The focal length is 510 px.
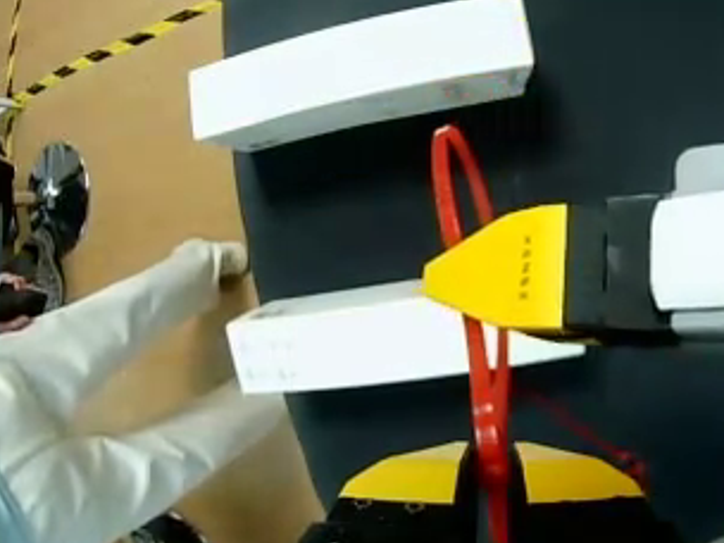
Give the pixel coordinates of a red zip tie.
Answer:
(489,389)

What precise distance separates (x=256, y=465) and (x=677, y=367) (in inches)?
54.43

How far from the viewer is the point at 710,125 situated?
0.386m

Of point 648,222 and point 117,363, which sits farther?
point 117,363

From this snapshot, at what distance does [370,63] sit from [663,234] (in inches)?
12.52

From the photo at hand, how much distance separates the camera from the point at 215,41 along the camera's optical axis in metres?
1.338

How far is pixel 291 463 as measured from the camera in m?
1.474

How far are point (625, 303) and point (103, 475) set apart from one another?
891 mm

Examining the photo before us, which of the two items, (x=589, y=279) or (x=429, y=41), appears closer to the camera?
(x=589, y=279)

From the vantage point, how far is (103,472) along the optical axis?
73.7 cm

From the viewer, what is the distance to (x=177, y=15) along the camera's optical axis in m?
1.361

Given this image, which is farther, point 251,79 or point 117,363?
point 117,363

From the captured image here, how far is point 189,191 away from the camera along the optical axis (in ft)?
4.623

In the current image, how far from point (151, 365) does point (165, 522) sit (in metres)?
0.648

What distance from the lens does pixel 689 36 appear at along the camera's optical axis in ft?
1.244

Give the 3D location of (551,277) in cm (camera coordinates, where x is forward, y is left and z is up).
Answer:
(9.6, -3.8, -0.1)

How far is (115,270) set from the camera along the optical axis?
59.85 inches

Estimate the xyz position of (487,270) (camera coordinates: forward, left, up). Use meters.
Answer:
(0.113, -0.028, 0.000)
